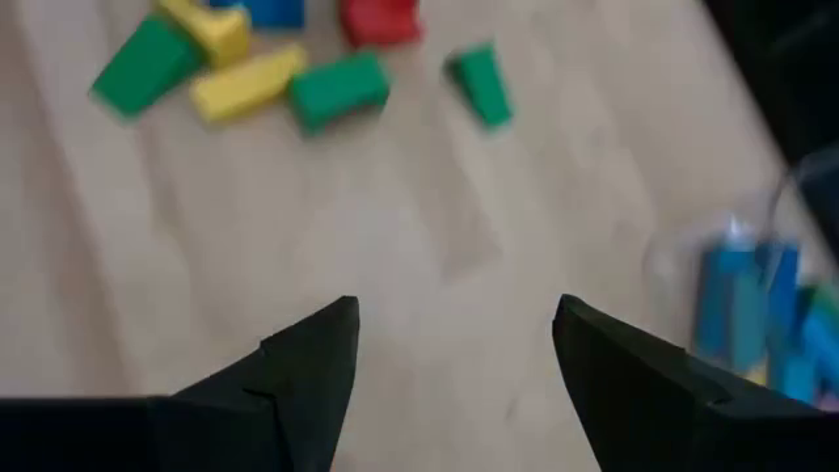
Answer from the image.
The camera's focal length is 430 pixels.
Q1. Is the blue block at <726, 261> left or right of the gripper, and by how much, in m?
A1. right: 0.224

Q2. Robot, is the small green block at <473, 64> under 0.4 m from your finger tips?
A2. yes

Q3. If the gripper were to line up with the yellow block at <228, 92>, would it shift left or right?
A3. left

Q4. Is the blue block at <726, 261> still farther away than 0.4 m along the line the tool tip is pointing?
A4. no

Q5. Camera frame question: should the TCP go up or down to point at the yellow block at <228, 92>?
A5. up

Q6. Tell me how much farther the gripper must advance to line up with the yellow block at <228, 92>. Measure in m. Number only.
A6. 0.182

